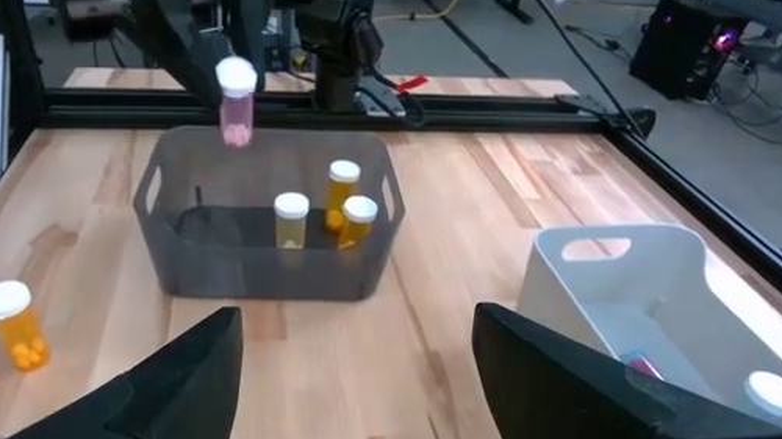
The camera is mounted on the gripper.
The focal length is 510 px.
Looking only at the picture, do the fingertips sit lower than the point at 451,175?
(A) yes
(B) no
A

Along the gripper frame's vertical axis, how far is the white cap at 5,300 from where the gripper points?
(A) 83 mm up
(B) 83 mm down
B

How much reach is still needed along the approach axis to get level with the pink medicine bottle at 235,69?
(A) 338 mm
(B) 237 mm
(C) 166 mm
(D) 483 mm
B

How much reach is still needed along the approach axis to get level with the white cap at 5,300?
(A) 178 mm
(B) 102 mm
A

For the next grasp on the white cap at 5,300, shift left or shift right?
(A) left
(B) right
A

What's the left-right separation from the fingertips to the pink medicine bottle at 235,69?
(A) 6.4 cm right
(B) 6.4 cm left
B

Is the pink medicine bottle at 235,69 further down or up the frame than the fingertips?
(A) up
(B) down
A

